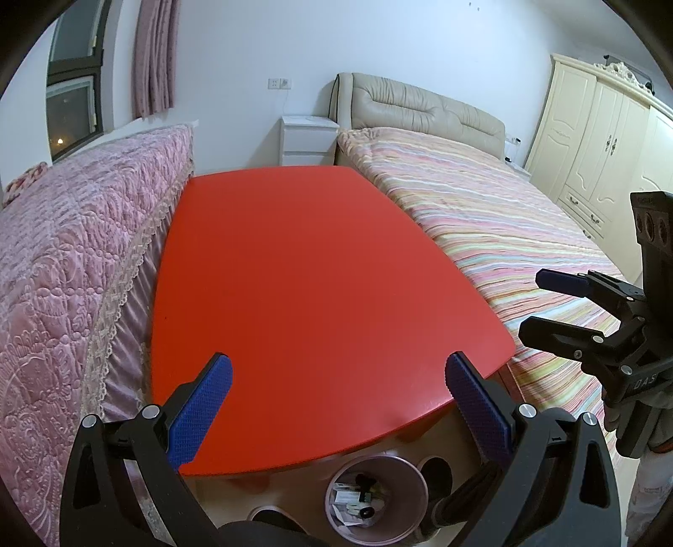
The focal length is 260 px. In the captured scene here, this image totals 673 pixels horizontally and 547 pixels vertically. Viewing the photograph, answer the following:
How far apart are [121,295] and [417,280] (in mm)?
467

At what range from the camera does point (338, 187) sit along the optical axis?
659mm

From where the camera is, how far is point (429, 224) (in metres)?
0.73

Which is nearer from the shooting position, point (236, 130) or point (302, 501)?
point (302, 501)

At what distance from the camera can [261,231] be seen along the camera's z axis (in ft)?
1.53

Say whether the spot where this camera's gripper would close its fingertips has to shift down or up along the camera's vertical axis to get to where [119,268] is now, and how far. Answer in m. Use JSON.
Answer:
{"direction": "up", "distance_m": 0.058}

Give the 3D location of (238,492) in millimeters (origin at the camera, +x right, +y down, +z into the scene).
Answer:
(-261, 533, 470)

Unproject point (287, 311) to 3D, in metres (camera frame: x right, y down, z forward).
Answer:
(-0.069, 0.035, 0.342)

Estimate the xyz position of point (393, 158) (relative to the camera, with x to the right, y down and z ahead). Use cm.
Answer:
(27.2, -63.4, 116.5)

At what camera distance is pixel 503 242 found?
0.71 m

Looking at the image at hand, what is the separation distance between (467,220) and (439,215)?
0.375 feet

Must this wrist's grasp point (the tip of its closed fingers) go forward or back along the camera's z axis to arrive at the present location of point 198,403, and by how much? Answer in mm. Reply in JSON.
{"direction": "back", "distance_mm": 53}

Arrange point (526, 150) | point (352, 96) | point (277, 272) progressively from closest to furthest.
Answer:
point (277, 272) → point (352, 96) → point (526, 150)

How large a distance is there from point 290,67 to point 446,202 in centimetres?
149.8

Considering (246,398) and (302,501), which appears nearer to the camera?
(246,398)

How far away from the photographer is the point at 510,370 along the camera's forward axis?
43.8 cm

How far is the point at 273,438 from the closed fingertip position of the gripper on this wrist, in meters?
0.16

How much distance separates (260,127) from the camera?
1.58 m

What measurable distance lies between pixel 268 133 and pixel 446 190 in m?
1.38

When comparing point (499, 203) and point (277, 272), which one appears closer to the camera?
point (277, 272)

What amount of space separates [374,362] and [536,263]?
73.9 cm

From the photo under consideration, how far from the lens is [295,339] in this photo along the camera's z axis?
12.32 inches

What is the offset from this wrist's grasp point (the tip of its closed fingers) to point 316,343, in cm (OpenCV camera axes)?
(-2.9, 3.7, 18.3)

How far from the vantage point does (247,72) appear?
1260mm

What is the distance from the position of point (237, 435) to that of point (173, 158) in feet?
1.78

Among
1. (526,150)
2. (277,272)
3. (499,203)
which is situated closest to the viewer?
(277,272)

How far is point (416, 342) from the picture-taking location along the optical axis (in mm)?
335
